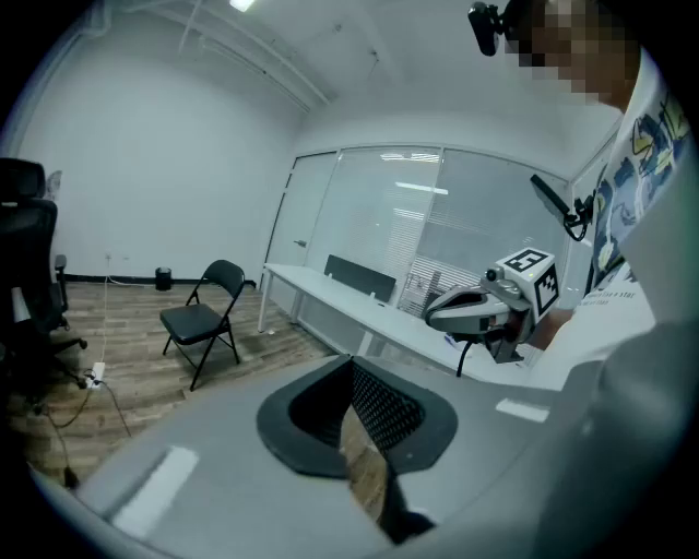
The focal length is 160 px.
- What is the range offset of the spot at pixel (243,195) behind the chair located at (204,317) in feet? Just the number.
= 3.8
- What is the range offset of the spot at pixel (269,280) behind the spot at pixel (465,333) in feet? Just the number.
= 4.4
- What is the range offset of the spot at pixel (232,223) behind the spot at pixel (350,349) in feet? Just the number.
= 1.4
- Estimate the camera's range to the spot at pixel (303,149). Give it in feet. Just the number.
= 7.4
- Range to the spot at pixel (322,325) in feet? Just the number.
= 6.1
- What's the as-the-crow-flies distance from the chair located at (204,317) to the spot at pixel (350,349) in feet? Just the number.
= 4.5
